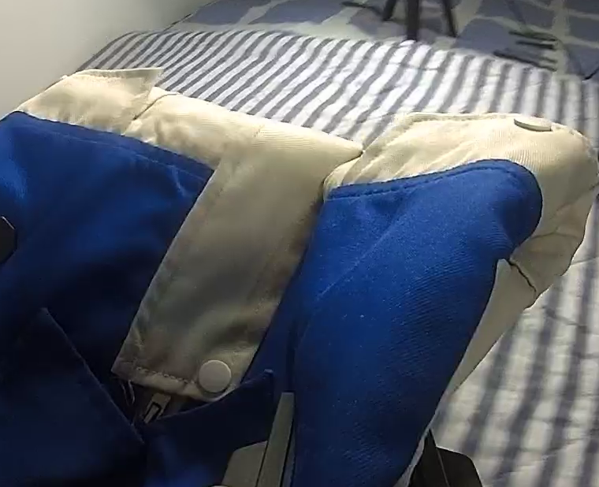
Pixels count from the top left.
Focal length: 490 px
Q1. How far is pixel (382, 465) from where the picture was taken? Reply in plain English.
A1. Around 81 mm.

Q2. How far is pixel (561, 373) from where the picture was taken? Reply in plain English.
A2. Around 239 mm.

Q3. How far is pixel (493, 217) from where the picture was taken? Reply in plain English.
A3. Around 103 mm.

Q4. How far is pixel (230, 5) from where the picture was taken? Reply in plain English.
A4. Around 794 mm.

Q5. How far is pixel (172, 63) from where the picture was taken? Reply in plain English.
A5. Around 599 mm.

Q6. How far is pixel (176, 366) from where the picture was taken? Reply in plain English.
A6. Around 165 mm.

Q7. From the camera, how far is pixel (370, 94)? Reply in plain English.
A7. That's 476 mm.

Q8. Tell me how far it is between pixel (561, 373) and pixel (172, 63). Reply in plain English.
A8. That's roughly 578 mm.

